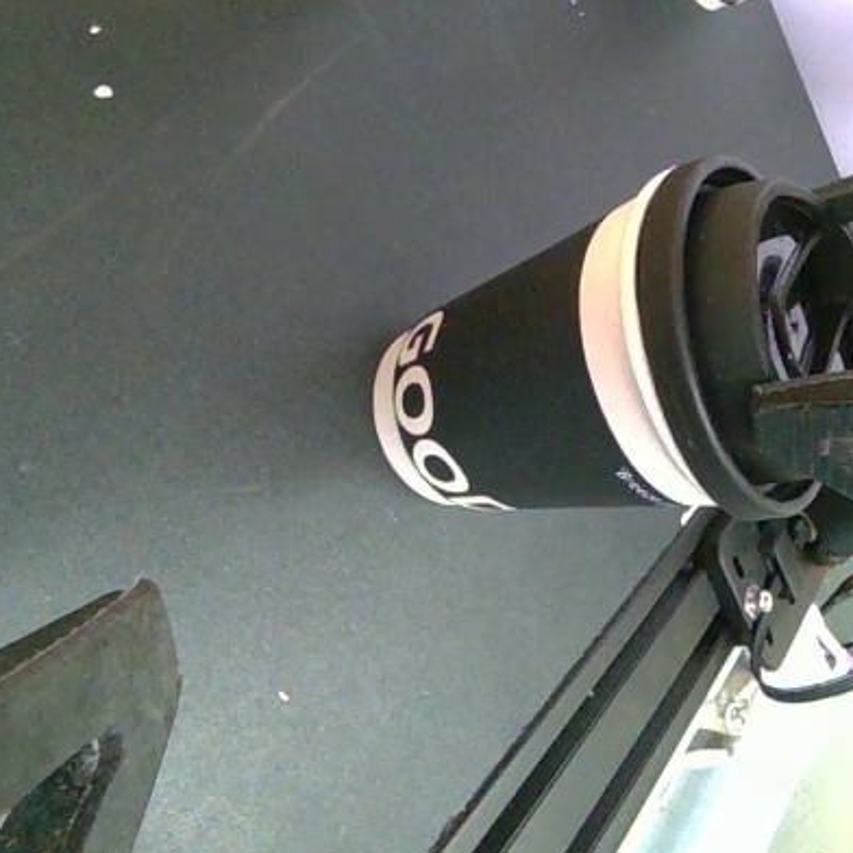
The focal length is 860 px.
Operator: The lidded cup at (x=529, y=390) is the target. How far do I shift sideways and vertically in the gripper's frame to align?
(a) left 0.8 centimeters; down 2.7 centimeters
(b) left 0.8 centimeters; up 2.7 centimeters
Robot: (a) left 0.8 centimeters; down 2.7 centimeters
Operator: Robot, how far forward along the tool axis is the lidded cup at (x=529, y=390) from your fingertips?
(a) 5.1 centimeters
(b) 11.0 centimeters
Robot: (b) 11.0 centimeters
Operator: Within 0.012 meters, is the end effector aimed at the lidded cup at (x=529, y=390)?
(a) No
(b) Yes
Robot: (a) No
